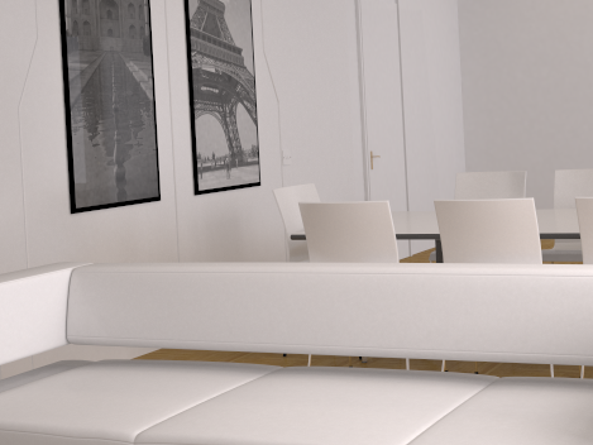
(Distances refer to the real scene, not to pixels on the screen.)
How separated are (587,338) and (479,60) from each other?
880 centimetres

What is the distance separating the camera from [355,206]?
17.1 feet

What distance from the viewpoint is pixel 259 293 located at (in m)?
3.60

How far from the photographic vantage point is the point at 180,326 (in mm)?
3737

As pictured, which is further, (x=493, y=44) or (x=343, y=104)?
(x=493, y=44)

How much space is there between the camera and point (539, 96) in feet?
37.0

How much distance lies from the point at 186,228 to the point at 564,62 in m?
5.49

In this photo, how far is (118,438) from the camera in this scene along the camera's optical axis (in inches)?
122

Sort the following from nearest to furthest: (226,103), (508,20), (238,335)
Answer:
1. (238,335)
2. (226,103)
3. (508,20)

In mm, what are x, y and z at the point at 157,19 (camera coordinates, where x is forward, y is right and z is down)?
(6849, -836, -1228)

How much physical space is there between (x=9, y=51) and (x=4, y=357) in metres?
2.49

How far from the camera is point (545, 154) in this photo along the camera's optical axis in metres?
11.3

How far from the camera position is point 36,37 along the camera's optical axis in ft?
19.6

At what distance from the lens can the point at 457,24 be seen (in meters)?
11.6

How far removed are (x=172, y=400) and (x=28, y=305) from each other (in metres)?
0.72

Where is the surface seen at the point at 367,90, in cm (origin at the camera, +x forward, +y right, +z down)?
(966, 61, -114)

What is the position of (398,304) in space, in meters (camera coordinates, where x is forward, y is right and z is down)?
(3.36, 0.31, 0.24)

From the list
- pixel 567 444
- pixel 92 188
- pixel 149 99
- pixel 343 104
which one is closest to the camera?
pixel 567 444

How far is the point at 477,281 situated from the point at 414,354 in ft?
0.96

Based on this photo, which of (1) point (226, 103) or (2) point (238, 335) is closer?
(2) point (238, 335)

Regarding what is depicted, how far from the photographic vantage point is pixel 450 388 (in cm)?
324

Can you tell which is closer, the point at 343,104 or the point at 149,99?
the point at 149,99

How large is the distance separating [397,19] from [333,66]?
5.57 feet
